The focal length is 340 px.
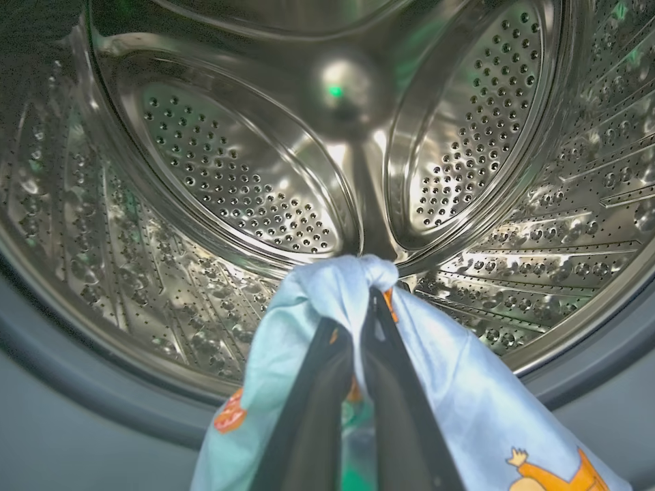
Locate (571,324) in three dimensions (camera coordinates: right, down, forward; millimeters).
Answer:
(159, 52, 204)

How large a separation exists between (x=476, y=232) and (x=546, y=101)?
0.574ft

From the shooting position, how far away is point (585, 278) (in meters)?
0.27

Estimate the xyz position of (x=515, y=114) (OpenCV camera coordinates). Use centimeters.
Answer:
(22.6, -15.9, 37.9)

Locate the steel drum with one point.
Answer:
[237, 170]

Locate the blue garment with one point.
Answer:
[462,381]

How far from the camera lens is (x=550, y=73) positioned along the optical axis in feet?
1.11

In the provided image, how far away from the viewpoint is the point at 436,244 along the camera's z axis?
442mm

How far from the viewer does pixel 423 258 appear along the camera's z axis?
1.449 ft

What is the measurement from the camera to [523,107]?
371 millimetres

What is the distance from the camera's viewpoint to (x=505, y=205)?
405mm

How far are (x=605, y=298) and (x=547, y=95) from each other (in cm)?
27.0

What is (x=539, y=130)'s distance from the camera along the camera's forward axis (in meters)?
0.37

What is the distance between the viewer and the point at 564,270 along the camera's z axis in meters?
0.30
